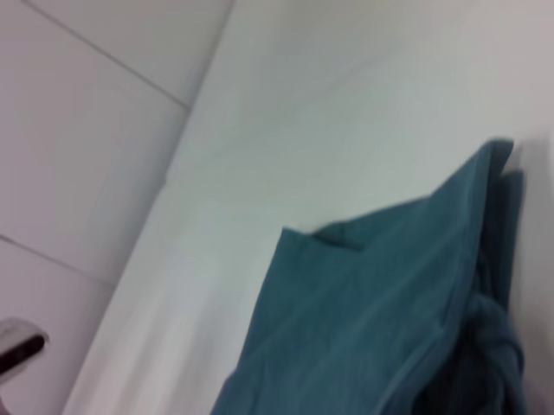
From the camera's viewpoint, the closer of pixel (373, 238) and pixel (131, 281) is pixel (373, 238).
Measured from the camera, the farther of pixel (265, 169) and pixel (531, 149) is pixel (265, 169).
Of pixel (277, 288) and pixel (43, 323), the one nearer the lens is pixel (277, 288).
